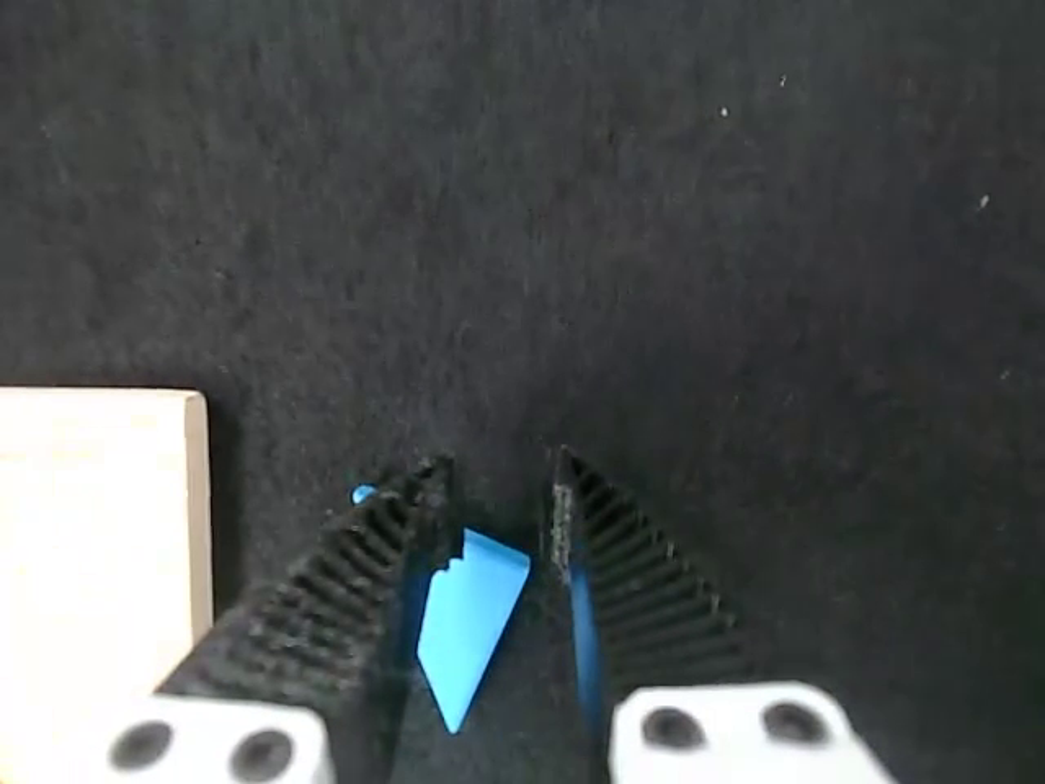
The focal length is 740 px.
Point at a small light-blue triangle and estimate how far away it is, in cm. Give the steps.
Pixel: (464, 621)
Endpoints: (429, 688), (497, 541)
Size in the image = sqrt((497 - 429)**2 + (688 - 541)**2) = 162 px
True size ~ 2.9 cm
Depth = focal length * true size / size in the image = 740 * 2.9 / 162 = 13.2 cm
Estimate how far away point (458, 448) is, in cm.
13.9
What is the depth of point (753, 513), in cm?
13.8
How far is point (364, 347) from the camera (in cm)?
13.8
